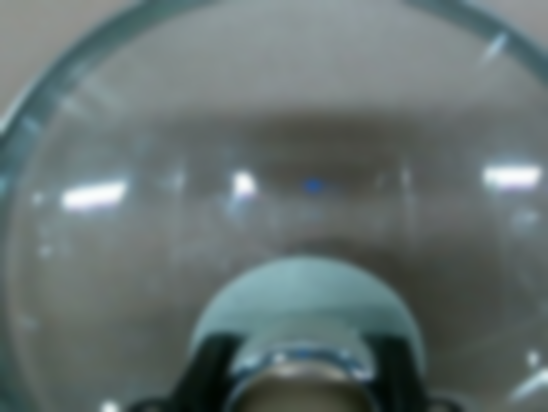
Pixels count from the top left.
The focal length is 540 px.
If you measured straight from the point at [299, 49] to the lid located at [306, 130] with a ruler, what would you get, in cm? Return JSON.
{"estimate_cm": 2.7}
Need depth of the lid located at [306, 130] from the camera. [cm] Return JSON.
{"estimate_cm": 18.0}
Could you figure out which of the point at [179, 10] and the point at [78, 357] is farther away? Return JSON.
{"estimate": "point at [78, 357]"}
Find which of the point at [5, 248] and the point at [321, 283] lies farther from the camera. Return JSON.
{"estimate": "point at [5, 248]"}
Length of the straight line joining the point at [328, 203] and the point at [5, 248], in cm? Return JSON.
{"estimate_cm": 11.4}
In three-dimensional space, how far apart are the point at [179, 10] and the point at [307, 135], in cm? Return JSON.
{"estimate_cm": 5.9}
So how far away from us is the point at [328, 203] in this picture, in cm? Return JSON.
{"estimate_cm": 18.5}
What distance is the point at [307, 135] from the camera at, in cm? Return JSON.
{"estimate_cm": 18.0}
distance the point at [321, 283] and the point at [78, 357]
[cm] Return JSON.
{"estimate_cm": 10.3}
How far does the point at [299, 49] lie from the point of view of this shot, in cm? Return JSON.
{"estimate_cm": 17.2}
